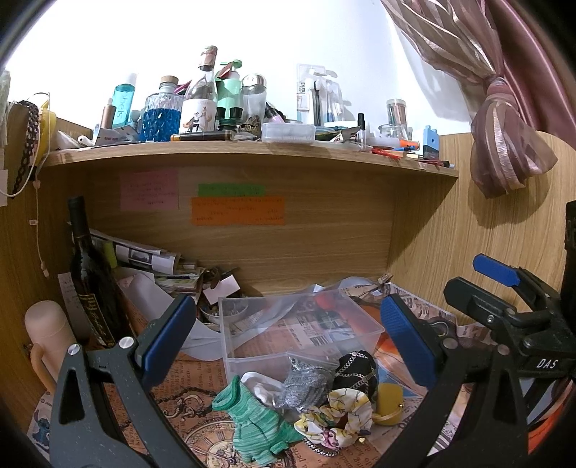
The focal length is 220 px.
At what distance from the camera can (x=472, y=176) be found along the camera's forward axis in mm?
273

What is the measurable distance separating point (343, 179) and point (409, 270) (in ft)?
0.978

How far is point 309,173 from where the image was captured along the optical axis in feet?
1.637

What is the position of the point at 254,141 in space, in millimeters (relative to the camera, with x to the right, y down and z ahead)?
(-41, -111, 248)

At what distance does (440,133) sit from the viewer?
1.379 ft

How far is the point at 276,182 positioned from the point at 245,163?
0.106 metres

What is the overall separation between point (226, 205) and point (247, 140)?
0.239 m

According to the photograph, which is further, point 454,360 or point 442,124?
point 442,124

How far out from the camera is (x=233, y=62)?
13.23 inches

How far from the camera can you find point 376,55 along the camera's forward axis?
480 mm

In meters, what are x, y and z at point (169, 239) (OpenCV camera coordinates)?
(-0.266, 0.014, 0.446)

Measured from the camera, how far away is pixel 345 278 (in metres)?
0.592

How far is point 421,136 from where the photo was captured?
1.308 ft

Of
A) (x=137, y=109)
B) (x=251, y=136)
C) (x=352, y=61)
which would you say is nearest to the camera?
(x=251, y=136)

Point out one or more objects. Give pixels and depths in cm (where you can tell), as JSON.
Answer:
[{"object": "wooden shelf", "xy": [248, 151], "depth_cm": 25.0}, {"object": "green knitted glove", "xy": [257, 421], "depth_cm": 17.2}, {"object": "paper-covered desk", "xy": [187, 400], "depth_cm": 22.7}, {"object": "yellow floral scrunchie", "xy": [338, 413], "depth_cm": 16.8}, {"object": "dark wine bottle", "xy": [90, 273]}, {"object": "white cloth", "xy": [259, 388], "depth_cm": 21.4}]

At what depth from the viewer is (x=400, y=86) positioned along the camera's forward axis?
1.700ft

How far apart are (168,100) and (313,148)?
0.218 m

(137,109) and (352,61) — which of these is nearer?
(137,109)
